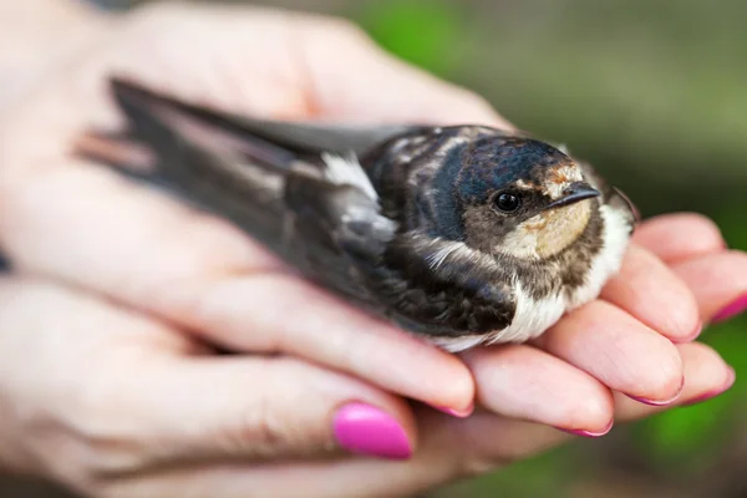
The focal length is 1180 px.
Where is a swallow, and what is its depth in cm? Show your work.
Position in the image: (390, 213)
Opposite edges: (86, 133), (619, 268)
Span in the image = √((619 − 86)² + (268 − 133)²) = 550 px
Actual span ≈ 10.5 cm
Depth = focal length × actual span ÷ span in the image = 1180 × 10.5 ÷ 550 = 22.5 cm
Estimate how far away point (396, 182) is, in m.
0.228
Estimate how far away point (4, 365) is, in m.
0.251
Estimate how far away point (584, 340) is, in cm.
20.7
